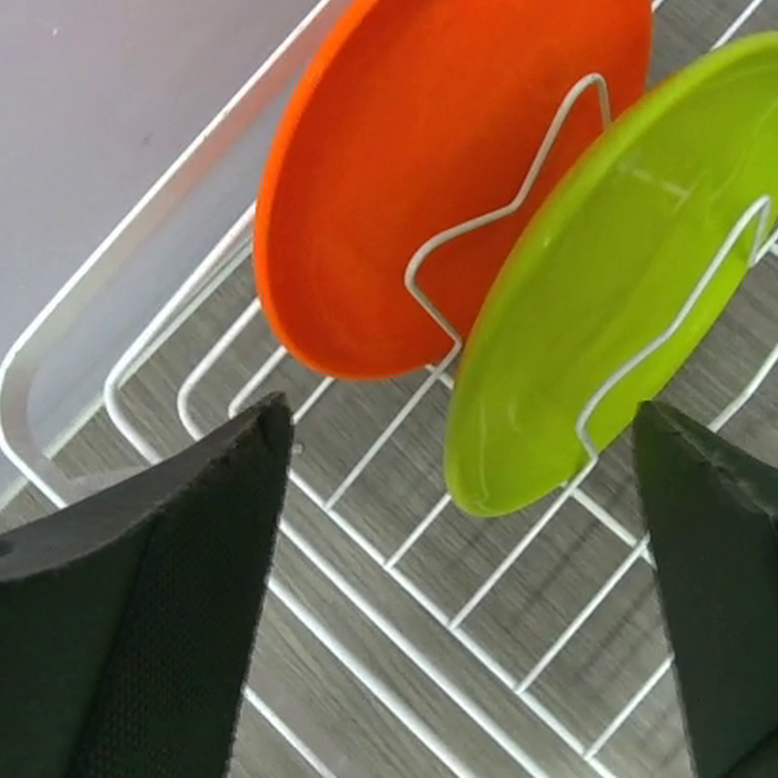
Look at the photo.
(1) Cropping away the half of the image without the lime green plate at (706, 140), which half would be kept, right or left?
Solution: Right.
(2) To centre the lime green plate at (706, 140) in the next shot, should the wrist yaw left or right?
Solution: Right.
